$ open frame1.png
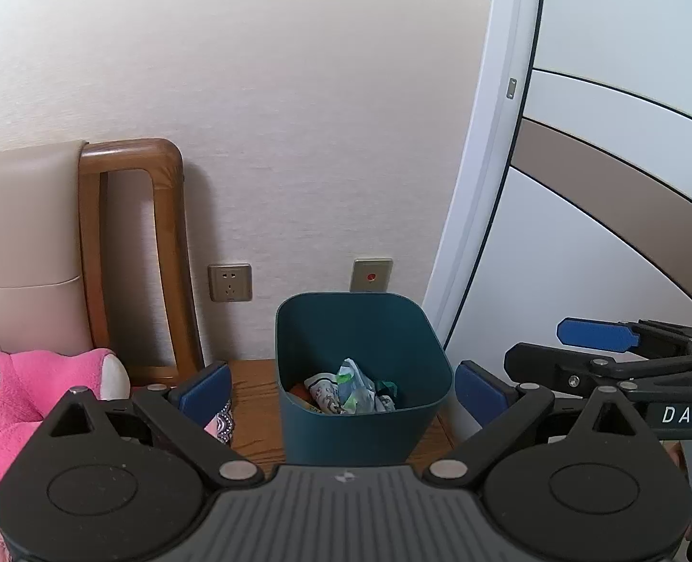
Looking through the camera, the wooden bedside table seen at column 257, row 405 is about 68 cm away.
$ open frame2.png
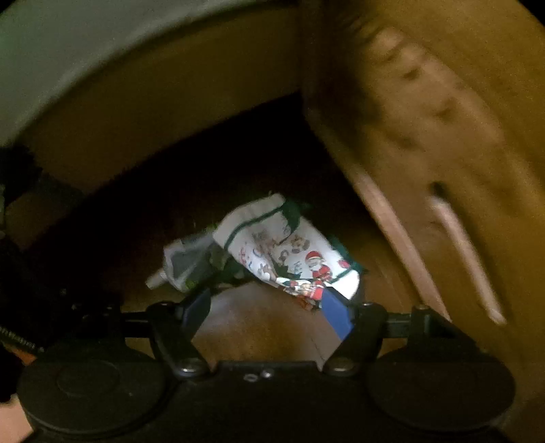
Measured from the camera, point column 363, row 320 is 8 cm away.
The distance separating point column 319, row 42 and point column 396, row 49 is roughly 10 cm.
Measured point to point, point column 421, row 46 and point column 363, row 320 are 15 cm apart.
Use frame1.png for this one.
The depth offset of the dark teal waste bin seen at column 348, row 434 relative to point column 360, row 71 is -11 cm.
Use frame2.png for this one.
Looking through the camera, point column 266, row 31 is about 18 cm away.
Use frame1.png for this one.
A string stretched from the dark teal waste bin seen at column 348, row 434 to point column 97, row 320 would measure 46 cm.
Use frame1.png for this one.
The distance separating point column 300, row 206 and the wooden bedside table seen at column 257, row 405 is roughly 40 cm.
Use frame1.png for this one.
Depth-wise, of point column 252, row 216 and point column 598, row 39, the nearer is point column 598, row 39.
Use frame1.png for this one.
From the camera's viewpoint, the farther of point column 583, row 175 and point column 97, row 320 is point column 97, row 320.
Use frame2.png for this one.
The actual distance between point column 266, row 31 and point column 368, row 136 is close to 14 cm.
